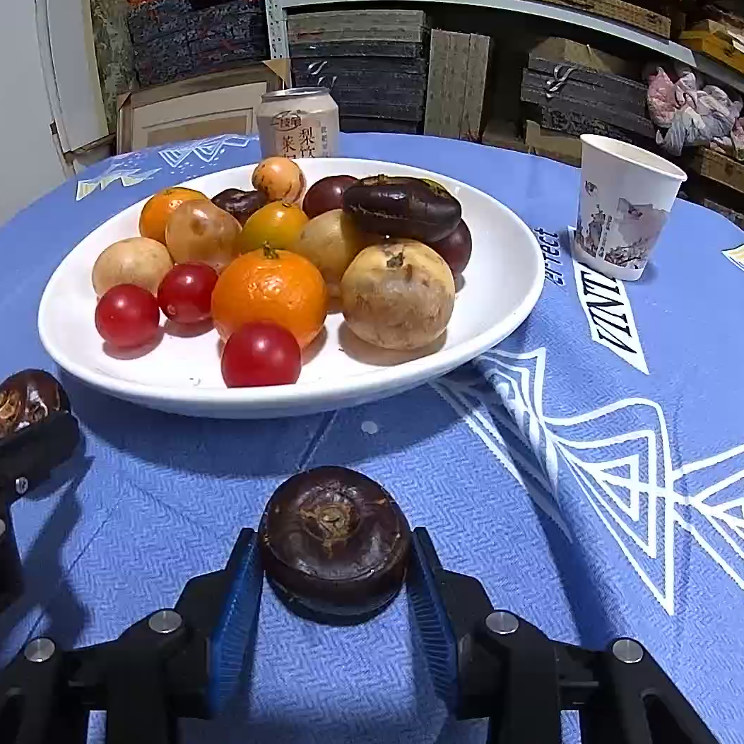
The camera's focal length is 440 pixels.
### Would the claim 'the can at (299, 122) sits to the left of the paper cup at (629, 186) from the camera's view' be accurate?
yes

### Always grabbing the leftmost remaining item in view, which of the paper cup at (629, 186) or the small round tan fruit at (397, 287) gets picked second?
the paper cup

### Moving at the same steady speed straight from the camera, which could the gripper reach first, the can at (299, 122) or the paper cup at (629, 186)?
the paper cup

